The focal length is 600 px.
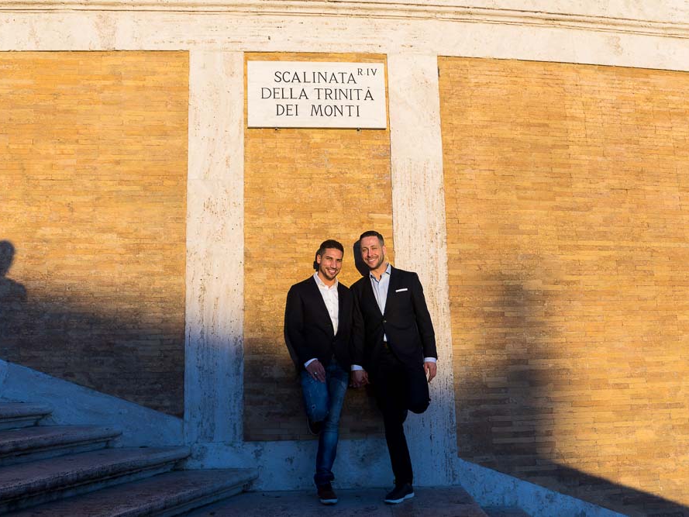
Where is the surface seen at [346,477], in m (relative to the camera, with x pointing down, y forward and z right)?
(1.85, 5.10, 0.01)

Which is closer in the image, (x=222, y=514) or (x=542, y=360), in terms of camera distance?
(x=222, y=514)

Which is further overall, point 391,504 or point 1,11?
point 1,11

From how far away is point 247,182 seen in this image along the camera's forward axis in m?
5.54

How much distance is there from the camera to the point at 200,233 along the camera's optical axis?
5.40m

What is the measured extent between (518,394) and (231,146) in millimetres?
3457

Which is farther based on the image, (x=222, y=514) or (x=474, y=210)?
(x=474, y=210)

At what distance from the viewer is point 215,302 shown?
17.4 ft

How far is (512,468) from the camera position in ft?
17.3

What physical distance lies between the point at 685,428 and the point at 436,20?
4.51 meters

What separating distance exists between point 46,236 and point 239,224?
1.72 meters

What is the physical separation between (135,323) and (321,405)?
1.86 metres

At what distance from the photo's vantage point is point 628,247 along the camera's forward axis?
5.82 m

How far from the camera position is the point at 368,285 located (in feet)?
15.8

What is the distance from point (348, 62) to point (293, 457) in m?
3.68

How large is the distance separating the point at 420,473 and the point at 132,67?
4537 millimetres

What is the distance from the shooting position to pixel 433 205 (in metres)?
5.62

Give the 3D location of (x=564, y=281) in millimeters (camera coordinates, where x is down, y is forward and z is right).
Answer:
(217, 5663, 2057)

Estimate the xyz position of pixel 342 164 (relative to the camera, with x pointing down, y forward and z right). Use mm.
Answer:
(-879, 5660, -15)

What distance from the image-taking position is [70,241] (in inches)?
211

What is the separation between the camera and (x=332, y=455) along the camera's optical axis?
4476 mm
